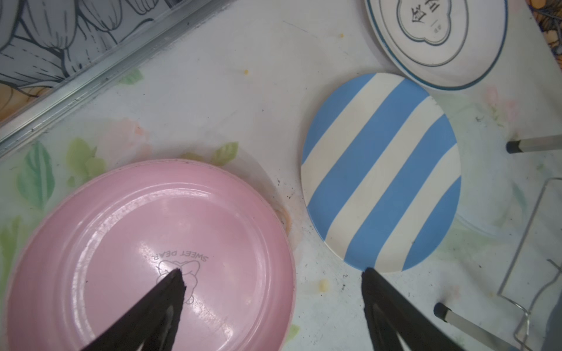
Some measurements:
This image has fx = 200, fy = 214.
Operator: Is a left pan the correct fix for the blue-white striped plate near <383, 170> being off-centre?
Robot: No
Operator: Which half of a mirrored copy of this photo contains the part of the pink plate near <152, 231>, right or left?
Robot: Right
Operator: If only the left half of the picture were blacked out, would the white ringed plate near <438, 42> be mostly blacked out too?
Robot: No
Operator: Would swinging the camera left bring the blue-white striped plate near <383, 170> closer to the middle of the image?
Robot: No
